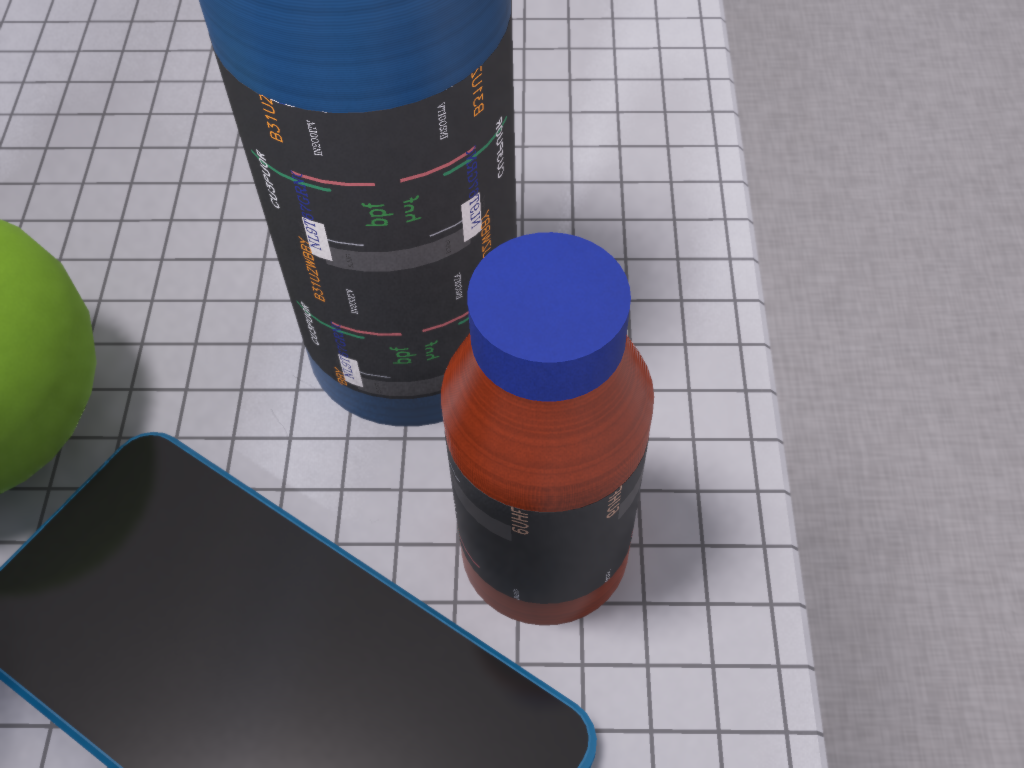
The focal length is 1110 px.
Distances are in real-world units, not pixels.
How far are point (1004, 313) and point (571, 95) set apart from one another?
1.263 metres

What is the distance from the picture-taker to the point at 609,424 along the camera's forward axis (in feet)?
0.706

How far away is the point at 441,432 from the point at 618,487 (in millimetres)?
94

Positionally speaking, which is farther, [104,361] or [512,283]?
[104,361]

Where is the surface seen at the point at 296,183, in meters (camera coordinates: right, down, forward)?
(-0.046, -0.043, 0.237)

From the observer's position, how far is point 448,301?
27.2 cm

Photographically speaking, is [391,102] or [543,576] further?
[543,576]

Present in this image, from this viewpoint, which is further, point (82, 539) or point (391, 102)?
point (82, 539)

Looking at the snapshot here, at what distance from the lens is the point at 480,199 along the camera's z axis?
252 millimetres

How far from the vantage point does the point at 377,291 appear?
26.3 centimetres

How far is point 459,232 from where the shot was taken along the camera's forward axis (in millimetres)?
254

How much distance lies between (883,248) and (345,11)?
1458 millimetres

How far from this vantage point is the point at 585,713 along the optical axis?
0.264m

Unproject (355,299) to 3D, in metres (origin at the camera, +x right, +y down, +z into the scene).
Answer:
(-0.038, -0.020, 0.267)

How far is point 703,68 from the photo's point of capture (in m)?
0.394

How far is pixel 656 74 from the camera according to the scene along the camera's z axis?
1.289ft

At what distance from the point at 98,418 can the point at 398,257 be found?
12.1cm
